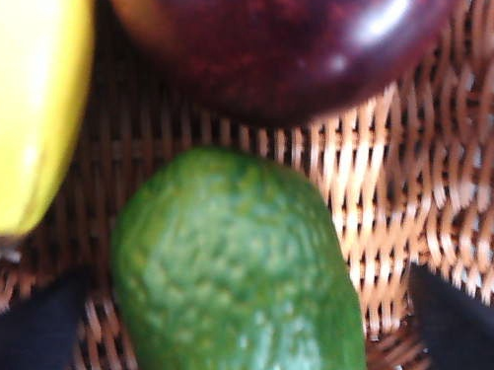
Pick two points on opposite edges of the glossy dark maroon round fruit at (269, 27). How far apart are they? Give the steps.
Physical span ≈ 6.0 cm
Edges: (126, 27), (439, 27)
Span in pixels = 439 - 126 = 313 px
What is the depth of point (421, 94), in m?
0.14
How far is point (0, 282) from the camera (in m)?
0.14
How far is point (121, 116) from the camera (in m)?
0.13
